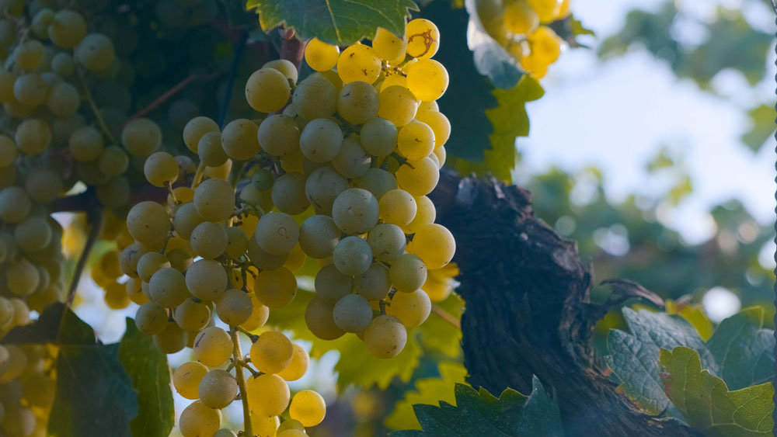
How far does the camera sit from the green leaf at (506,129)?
It's about 48.0 cm away.
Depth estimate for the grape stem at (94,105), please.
Around 44.7 cm.
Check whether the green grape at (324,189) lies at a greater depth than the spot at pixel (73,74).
No
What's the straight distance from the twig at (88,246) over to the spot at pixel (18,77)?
It's about 7.7 cm.
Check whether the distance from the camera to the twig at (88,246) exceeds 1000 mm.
No
